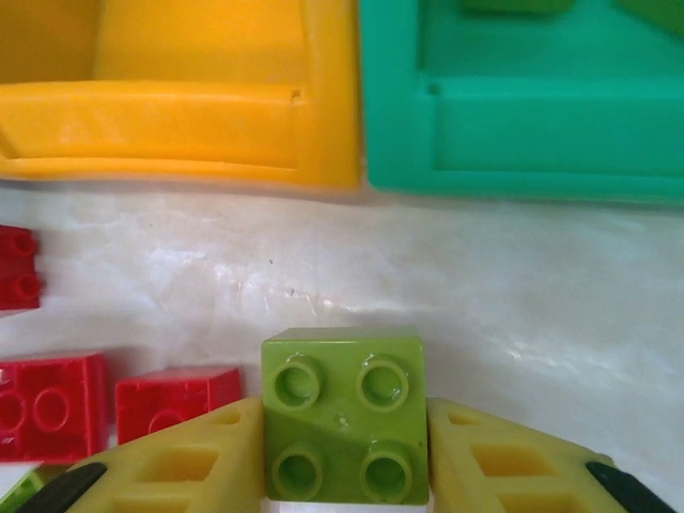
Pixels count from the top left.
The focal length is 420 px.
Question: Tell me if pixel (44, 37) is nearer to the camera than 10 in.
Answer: yes

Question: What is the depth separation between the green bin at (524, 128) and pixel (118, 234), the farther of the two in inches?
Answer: 2.6 in

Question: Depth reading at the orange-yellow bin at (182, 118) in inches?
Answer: 4.2 in

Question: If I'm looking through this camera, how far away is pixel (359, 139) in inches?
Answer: 3.9 in

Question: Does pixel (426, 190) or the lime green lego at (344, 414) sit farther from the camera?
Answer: pixel (426, 190)

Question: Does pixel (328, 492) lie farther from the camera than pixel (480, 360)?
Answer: no

